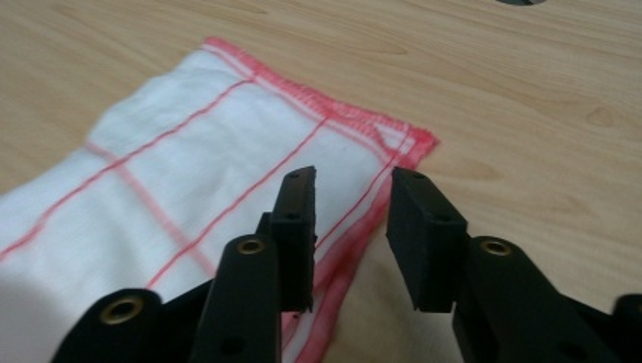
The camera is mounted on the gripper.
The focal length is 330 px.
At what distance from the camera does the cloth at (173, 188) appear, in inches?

5.4 inches

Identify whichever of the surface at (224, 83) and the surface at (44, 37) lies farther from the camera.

The surface at (44, 37)

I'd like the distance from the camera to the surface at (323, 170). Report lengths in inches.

5.6 inches

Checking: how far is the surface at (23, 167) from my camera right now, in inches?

6.3 inches

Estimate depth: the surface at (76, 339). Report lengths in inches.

2.1 inches

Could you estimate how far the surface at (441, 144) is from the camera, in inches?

6.2 inches

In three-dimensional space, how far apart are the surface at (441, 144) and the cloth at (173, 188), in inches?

4.9 inches

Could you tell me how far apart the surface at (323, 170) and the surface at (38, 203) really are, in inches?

4.7 inches

